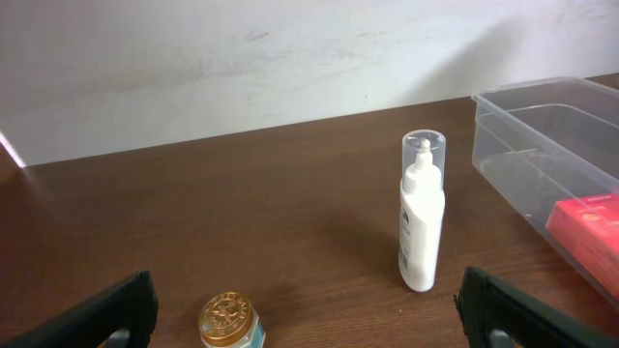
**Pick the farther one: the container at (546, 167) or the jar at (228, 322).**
the container

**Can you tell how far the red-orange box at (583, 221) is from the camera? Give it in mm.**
254 mm

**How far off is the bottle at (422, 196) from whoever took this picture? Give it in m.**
0.225 m

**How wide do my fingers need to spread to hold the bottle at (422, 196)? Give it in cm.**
3.0 cm

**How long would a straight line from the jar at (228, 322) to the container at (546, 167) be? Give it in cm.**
30.2 cm

